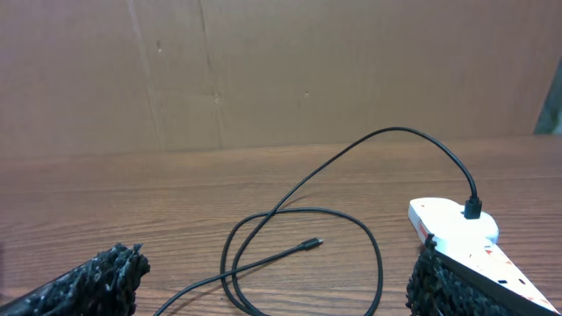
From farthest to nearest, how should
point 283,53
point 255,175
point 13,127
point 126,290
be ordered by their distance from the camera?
point 13,127, point 283,53, point 255,175, point 126,290

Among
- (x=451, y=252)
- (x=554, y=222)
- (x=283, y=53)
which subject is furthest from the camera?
(x=283, y=53)

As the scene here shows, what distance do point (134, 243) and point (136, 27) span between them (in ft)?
1.384

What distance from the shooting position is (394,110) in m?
0.600

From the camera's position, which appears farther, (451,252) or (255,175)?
(255,175)

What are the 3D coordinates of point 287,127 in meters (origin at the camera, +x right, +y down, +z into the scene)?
(0.020, -0.064, 0.629)

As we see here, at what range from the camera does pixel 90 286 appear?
7.1 cm

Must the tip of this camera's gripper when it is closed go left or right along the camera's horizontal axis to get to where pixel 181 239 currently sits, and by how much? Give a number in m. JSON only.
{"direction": "left", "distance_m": 0.131}

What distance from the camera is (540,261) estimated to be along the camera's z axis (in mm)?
306

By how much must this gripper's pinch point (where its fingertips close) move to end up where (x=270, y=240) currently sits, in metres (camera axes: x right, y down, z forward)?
(-0.011, 0.074, 0.274)

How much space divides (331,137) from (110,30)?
0.505 meters

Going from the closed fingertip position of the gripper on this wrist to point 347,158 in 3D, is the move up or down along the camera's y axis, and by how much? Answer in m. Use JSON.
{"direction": "up", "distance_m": 0.031}

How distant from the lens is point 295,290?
0.977 feet

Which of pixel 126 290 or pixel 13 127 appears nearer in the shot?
pixel 126 290

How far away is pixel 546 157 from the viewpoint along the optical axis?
19.86 inches

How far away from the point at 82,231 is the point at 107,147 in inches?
12.21

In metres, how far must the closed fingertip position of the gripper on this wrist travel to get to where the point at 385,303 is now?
0.237

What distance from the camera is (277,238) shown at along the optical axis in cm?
37.1

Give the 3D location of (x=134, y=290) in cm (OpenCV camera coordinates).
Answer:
(-4.7, 4.4, 9.3)

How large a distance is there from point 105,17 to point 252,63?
0.986ft

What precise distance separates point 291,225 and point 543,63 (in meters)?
0.584

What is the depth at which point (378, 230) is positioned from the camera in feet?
1.214

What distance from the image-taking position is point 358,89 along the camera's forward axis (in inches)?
23.06

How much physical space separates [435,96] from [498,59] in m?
0.127

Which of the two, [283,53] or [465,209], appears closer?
[465,209]

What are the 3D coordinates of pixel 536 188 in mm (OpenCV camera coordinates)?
(387, 47, 423)

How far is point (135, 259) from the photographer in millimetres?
92
